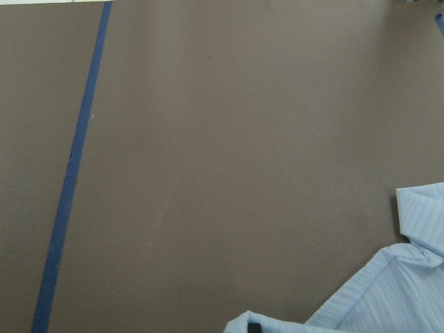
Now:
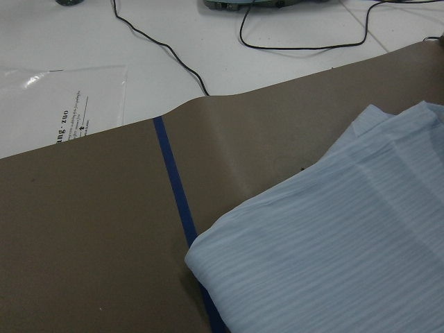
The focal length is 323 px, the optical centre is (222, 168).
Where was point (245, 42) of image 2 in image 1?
out of view
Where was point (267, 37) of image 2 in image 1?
out of view
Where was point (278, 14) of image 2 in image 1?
out of view
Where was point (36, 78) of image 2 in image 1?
out of view
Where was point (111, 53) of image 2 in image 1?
out of view
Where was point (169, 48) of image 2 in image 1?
out of view
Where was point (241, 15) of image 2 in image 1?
out of view
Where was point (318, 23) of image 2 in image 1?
out of view
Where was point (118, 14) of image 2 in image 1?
out of view
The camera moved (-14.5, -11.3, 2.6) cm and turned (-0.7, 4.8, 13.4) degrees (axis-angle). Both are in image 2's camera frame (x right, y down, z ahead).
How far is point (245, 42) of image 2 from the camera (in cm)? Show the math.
Match in image 1: out of view, so can't triangulate
Depth ≈ 58.4 cm
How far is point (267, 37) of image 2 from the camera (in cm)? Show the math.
Match in image 1: out of view, so can't triangulate
Depth ≈ 59.0 cm
